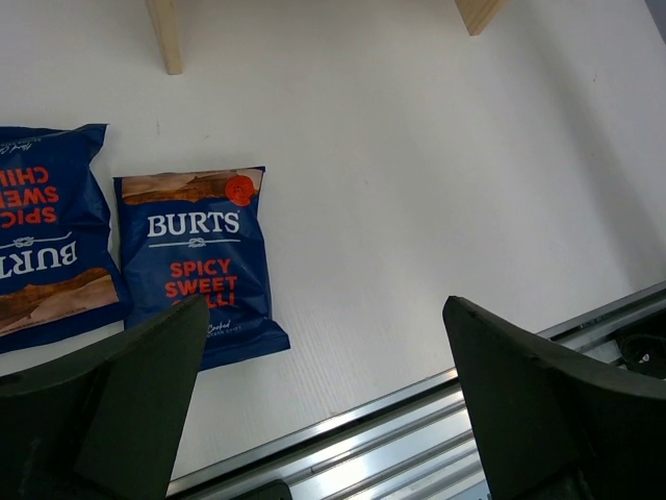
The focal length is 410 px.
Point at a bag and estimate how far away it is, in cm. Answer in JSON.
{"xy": [190, 231], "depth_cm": 34.9}
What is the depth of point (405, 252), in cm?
43.7
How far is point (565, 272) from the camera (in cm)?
48.6
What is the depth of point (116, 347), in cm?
9.3
